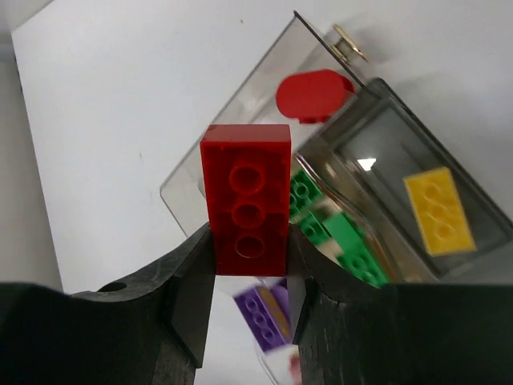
[request] Which side of the green brick near (310, 226), left or right as the camera sees it, would you poke so that it slides closer to the yellow lego near (435, 200)?
[reply] Left.
[request] Nudging the yellow lego near (435, 200) sideways with fingers on its left side in the camera's view: away from the gripper or toward the gripper?
[reply] Away from the gripper.
